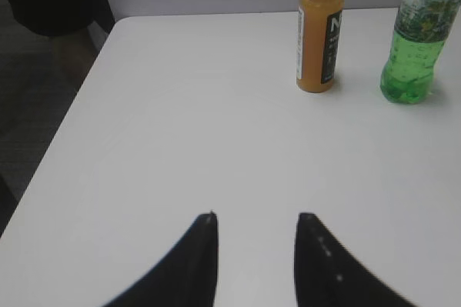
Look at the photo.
What distance lies between the juice bottle at column 322, row 0 and the tips of the gripper? Use a full sentence.
The distance separating the juice bottle at column 322, row 0 from the fingertips is 358 millimetres.
